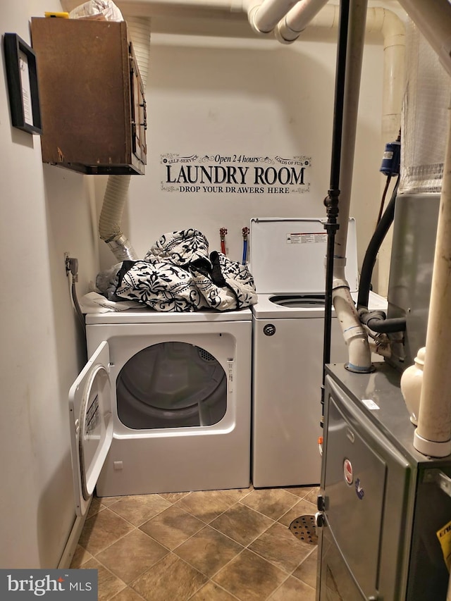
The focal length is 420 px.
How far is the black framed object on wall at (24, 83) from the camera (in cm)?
122.9
